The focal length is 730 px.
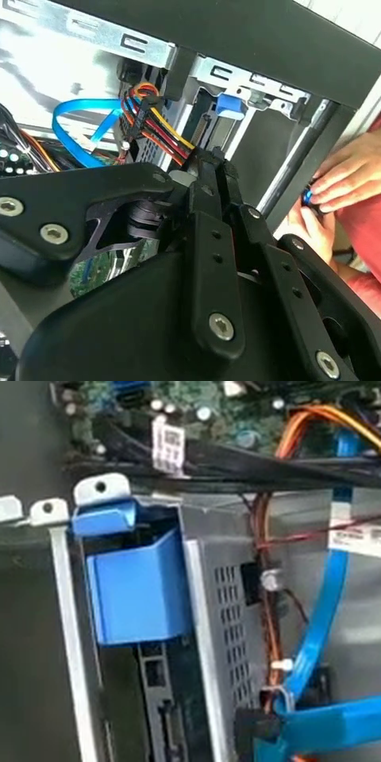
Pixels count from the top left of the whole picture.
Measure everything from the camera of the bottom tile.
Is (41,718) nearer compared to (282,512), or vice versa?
(41,718)

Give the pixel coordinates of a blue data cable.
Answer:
(378, 717)

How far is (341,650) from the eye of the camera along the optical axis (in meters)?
0.348

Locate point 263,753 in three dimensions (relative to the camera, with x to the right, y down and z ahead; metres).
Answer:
(0.022, 0.054, 0.219)

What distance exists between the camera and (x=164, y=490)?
0.297m

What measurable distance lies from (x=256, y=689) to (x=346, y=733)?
1.74 inches

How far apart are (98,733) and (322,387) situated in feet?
0.611

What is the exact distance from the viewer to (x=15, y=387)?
1.015 ft

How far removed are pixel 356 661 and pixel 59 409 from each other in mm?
187

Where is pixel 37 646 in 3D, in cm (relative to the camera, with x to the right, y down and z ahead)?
(-6.7, 3.3, 31.5)

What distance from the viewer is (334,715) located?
22.9 centimetres

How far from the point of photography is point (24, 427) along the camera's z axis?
311 mm

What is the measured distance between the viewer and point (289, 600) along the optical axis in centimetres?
31.5

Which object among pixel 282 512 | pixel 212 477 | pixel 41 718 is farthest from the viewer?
pixel 282 512

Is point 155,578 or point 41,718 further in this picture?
point 41,718

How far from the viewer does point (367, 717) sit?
0.736 ft

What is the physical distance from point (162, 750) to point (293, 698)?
0.073m

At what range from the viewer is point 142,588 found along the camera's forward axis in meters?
0.207
